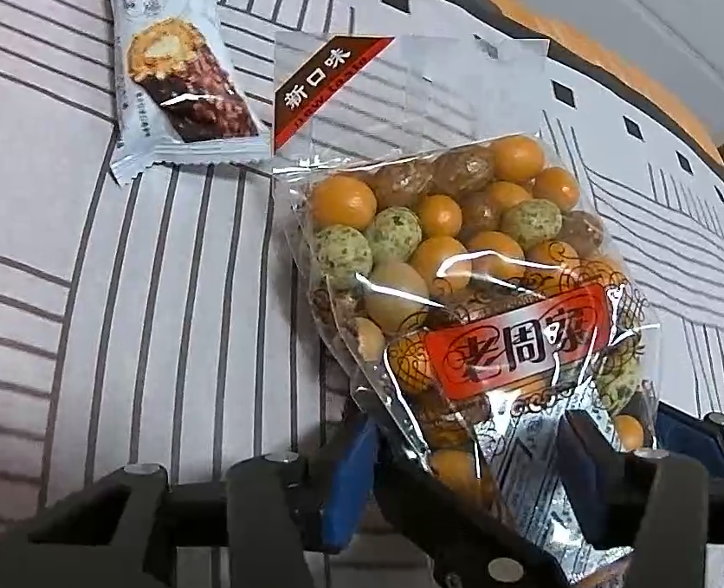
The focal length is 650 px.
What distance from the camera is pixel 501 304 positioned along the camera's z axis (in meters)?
0.149

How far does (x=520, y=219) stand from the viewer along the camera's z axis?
0.163 m

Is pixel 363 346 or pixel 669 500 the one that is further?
pixel 363 346

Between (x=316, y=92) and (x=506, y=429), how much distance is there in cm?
10.7

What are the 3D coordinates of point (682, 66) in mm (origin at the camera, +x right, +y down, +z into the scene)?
(709, -518, 1264)

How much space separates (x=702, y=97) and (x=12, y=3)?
155.4 centimetres

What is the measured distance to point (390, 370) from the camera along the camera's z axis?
0.145 meters

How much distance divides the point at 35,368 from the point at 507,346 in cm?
11.1

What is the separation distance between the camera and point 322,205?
6.25 inches

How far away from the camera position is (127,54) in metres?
0.166

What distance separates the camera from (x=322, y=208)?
0.520 feet

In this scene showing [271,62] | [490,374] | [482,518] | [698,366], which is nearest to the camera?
[482,518]

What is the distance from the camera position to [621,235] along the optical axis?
288 millimetres

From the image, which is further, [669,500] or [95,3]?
[95,3]

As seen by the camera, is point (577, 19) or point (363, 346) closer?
point (363, 346)

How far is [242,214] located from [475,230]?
68 millimetres

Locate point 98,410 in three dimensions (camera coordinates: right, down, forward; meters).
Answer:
(-0.063, 0.027, 0.142)

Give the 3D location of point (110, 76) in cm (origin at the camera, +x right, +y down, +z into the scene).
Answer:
(-7.8, -6.4, 17.8)

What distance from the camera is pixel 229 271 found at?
176 mm

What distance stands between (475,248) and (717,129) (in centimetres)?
163.6

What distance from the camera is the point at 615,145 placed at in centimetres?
32.4

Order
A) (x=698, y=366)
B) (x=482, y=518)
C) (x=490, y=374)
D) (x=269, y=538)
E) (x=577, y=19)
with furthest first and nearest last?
(x=577, y=19), (x=698, y=366), (x=490, y=374), (x=482, y=518), (x=269, y=538)
